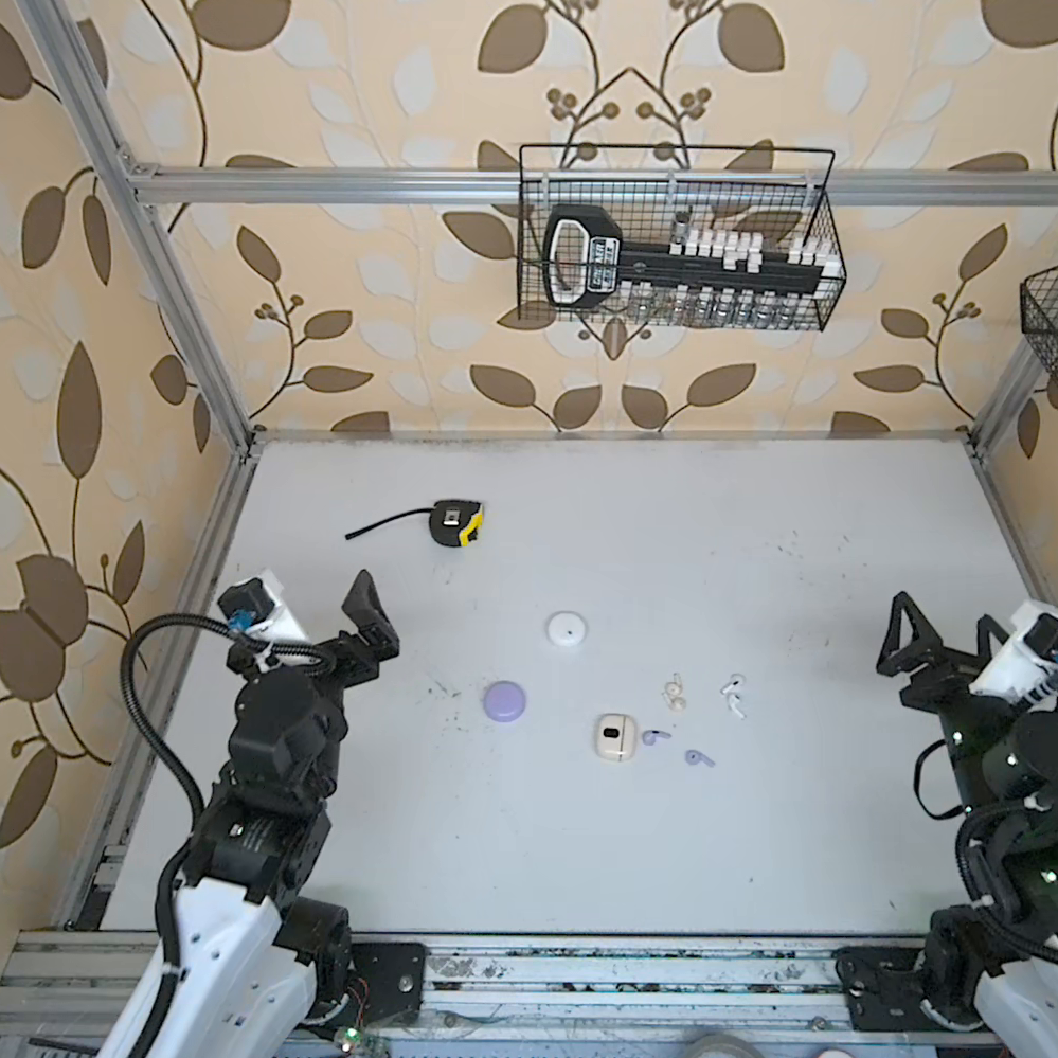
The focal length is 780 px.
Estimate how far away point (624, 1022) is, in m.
0.741
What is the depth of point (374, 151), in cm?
91.6
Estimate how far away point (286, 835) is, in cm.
56.3
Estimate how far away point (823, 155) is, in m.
0.888
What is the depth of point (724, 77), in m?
0.851
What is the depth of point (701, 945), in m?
0.779
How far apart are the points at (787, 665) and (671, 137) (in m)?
0.648
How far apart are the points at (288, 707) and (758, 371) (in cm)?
86.2
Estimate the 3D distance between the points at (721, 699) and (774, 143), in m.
0.660
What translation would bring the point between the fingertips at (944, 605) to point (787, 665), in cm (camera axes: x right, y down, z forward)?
-8.4, 10.2, 22.9
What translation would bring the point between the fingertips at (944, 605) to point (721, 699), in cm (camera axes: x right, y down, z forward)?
-17.3, 13.6, 19.6
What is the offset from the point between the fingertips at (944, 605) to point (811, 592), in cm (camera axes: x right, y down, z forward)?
-3.0, 1.8, 30.4
